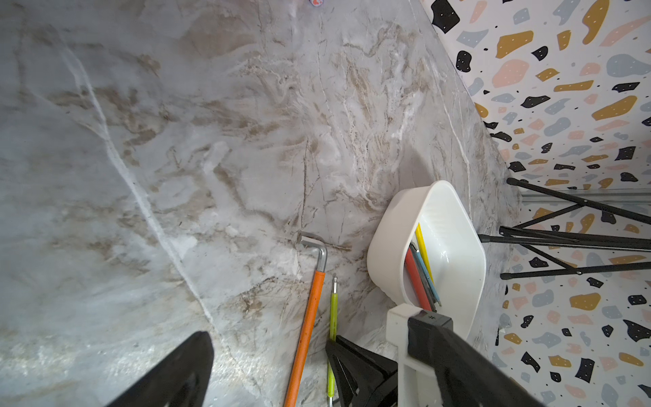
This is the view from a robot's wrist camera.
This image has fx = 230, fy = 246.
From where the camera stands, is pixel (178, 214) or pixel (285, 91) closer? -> pixel (178, 214)
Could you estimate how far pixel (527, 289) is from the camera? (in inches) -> 27.5 inches
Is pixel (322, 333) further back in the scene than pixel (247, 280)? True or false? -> true
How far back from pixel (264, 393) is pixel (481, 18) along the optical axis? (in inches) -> 5.4 inches
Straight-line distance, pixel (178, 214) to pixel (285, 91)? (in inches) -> 5.7 inches
